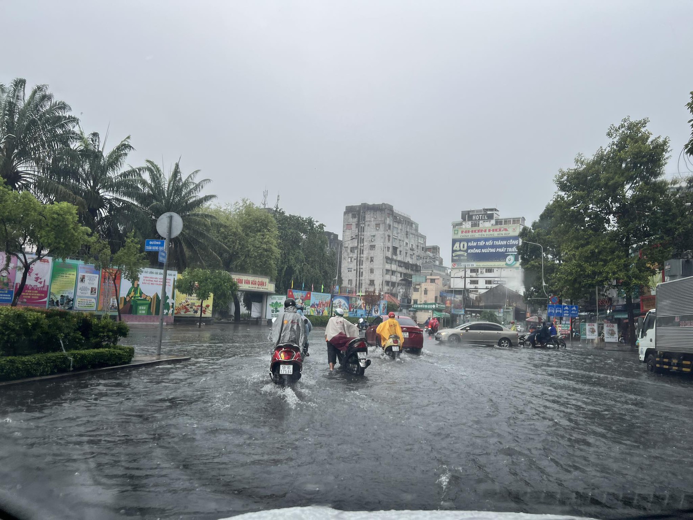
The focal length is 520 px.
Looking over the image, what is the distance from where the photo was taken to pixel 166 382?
9039mm

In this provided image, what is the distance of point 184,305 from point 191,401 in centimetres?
3456

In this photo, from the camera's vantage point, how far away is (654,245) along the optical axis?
28875 millimetres

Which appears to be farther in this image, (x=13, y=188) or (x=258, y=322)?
(x=258, y=322)

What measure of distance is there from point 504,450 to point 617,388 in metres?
7.28

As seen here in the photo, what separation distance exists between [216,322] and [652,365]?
125 feet

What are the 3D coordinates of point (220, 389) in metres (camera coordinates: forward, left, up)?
(8.57, 2.07, -2.13)

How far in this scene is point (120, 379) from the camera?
360 inches

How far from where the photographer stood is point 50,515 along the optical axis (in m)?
3.39

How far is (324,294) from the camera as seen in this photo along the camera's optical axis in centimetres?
5591

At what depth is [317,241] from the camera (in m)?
63.3

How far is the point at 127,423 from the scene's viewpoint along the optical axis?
19.6ft

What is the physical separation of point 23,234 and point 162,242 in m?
8.97

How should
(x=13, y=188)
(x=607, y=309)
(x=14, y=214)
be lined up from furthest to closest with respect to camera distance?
(x=607, y=309) > (x=13, y=188) > (x=14, y=214)

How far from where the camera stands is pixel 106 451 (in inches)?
190

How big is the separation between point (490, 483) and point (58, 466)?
3.57 m

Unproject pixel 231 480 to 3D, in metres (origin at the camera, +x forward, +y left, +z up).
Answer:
(4.13, 0.91, -1.75)

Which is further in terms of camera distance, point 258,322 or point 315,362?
point 258,322

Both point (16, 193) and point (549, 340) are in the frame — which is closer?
point (16, 193)

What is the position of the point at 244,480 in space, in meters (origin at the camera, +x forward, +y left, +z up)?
(4.14, 0.81, -1.76)

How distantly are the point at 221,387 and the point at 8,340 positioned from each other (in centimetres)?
337

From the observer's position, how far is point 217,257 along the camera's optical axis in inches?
1559

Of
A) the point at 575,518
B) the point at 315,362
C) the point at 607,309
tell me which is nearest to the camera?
the point at 575,518
